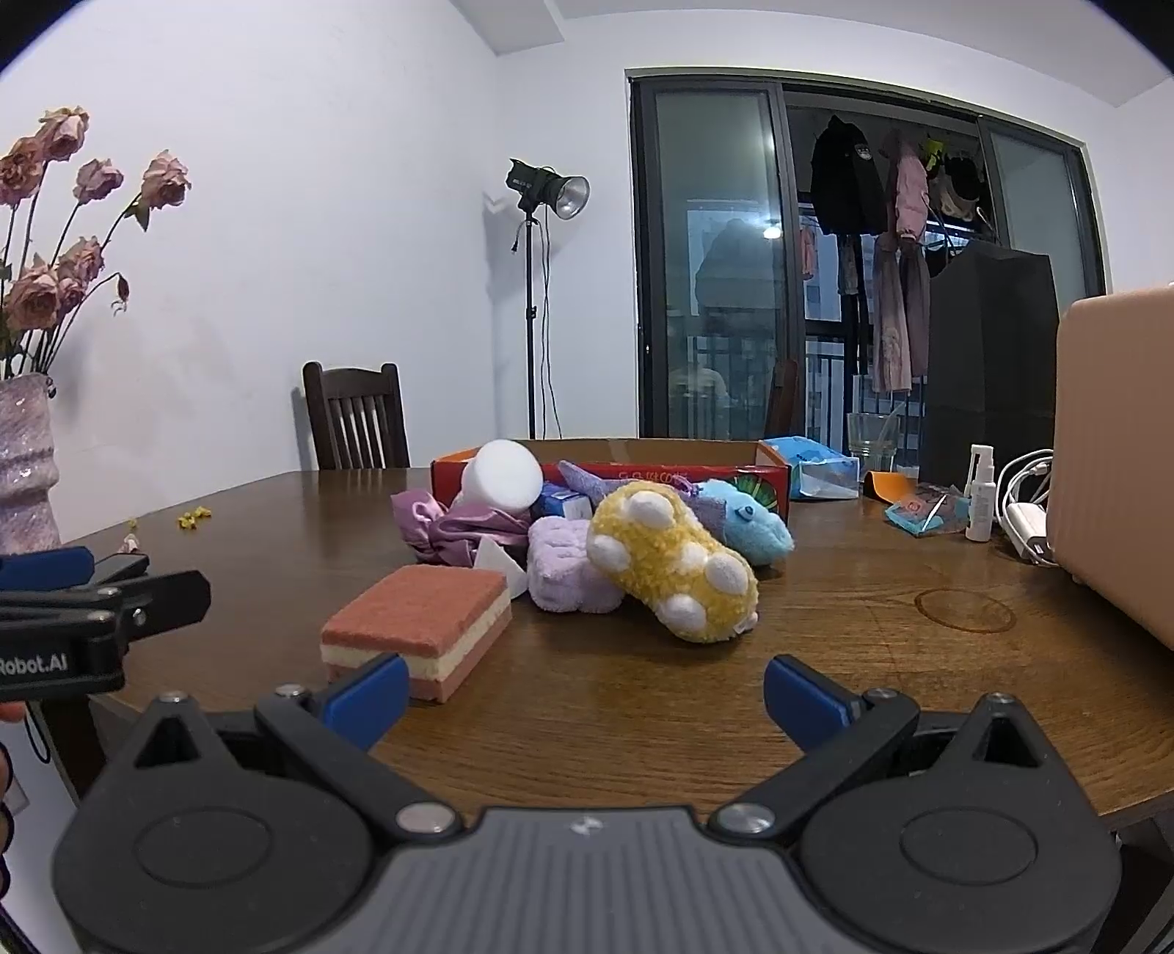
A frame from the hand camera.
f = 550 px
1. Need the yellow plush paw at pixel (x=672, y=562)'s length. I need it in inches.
4.2 inches
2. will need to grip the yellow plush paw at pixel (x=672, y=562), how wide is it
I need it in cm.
5.2 centimeters
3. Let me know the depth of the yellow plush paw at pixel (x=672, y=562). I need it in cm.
27.7 centimeters
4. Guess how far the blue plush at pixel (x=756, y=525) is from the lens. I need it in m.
0.366 meters
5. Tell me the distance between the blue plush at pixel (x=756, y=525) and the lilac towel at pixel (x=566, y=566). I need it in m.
0.139 meters
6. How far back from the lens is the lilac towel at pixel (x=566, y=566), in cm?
32.1 centimeters
